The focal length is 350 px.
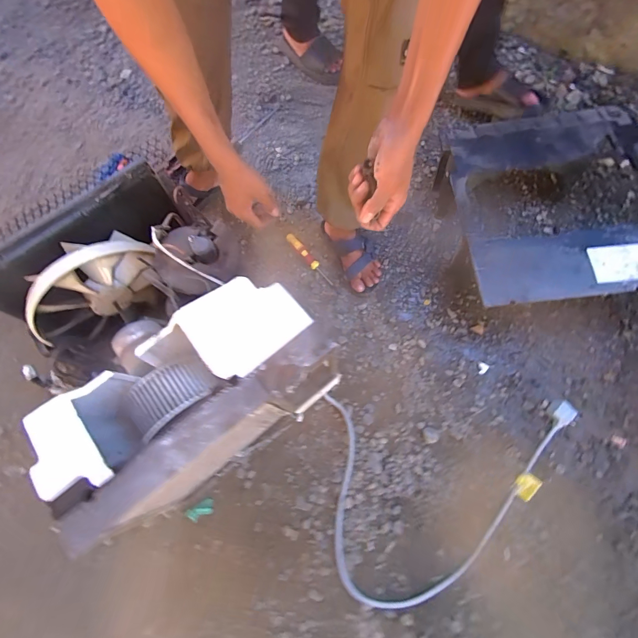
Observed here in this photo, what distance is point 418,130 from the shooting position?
399 millimetres

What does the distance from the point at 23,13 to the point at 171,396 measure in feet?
5.560

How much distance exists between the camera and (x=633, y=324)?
0.862 meters

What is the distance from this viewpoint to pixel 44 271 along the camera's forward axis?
63.2 cm

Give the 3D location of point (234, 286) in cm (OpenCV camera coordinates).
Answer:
(-13.6, -5.2, 56.8)

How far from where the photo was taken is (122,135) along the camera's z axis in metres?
1.110

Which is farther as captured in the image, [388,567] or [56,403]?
[388,567]

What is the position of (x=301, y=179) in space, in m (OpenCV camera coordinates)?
(-0.051, -0.418, 1.054)

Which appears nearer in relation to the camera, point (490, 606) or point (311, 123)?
point (490, 606)

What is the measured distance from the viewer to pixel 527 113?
3.096ft

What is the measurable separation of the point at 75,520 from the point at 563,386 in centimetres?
95.6

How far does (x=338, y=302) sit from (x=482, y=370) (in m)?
0.385

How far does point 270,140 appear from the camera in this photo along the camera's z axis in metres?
1.083

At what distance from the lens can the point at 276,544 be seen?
73.2 centimetres

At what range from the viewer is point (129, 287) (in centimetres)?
74.5

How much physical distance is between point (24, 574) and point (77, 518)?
55.6 cm

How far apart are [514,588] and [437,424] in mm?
329

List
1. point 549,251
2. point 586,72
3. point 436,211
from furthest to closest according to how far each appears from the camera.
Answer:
point 586,72 → point 436,211 → point 549,251

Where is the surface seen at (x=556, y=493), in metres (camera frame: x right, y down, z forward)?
(0.498, 0.366, 0.734)

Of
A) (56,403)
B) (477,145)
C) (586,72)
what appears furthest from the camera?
(586,72)

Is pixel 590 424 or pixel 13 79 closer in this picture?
pixel 590 424

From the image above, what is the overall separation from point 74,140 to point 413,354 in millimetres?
1207

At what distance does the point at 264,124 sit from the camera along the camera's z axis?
110.1cm
